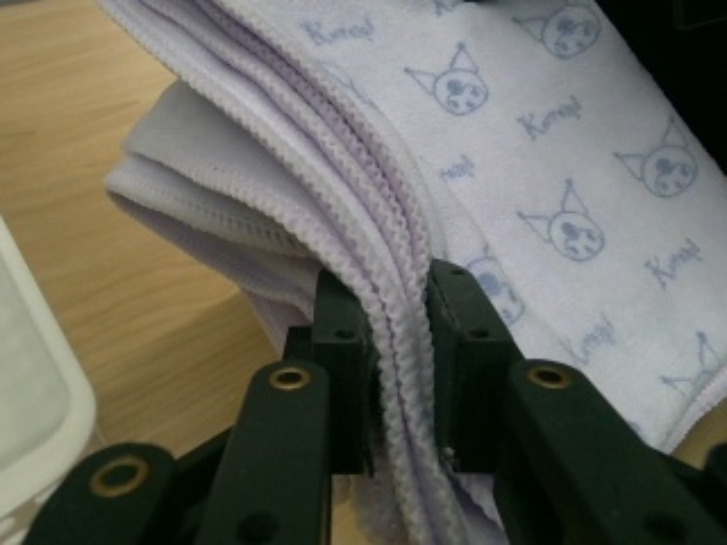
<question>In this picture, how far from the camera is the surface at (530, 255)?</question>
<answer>5.4 in.</answer>
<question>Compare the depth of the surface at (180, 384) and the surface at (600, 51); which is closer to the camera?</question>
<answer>The surface at (600, 51).</answer>
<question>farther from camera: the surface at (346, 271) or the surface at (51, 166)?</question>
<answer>The surface at (51, 166).</answer>
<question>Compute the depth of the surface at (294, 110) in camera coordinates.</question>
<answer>3.8 in.</answer>
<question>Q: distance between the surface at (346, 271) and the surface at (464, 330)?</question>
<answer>0.9 in.</answer>
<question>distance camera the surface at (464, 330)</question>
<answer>3.1 in.</answer>
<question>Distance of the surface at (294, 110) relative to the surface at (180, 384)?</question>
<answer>6.4 in.</answer>
